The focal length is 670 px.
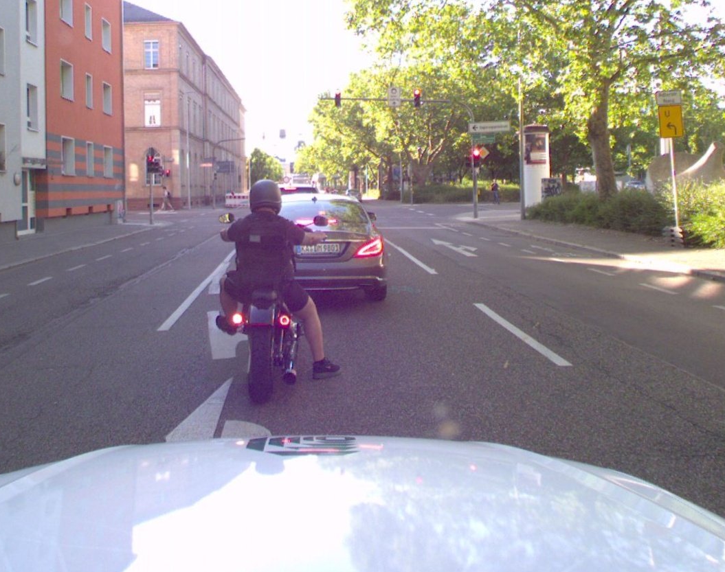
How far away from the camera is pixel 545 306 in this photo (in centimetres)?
885

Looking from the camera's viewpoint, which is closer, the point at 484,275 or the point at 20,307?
the point at 20,307

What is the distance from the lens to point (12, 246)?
17.5m

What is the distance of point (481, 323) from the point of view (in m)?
7.64

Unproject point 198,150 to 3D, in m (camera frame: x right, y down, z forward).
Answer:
(-14.36, -11.60, 55.55)

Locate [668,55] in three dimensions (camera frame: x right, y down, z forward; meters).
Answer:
(9.25, -7.05, 20.68)

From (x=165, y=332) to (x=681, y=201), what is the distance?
13.3 metres

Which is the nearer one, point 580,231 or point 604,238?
point 604,238

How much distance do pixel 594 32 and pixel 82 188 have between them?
18480mm

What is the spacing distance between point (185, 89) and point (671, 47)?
118ft

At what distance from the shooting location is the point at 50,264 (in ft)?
46.8

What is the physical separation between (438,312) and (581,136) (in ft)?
68.9

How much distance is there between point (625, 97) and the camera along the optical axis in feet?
72.5

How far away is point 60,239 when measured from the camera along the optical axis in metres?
19.5

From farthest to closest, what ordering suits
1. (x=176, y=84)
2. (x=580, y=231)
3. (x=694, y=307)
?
(x=176, y=84) > (x=580, y=231) > (x=694, y=307)

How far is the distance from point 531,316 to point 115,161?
82.6ft

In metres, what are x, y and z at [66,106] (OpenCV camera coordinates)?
(-10.75, -6.35, 22.37)

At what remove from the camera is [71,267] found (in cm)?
1334

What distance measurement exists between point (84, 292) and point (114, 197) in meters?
20.3

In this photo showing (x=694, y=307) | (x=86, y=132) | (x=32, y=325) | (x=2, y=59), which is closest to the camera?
(x=32, y=325)

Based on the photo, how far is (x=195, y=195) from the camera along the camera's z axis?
53.7 meters

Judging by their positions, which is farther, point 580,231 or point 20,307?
point 580,231

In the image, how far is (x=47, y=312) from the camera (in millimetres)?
8470
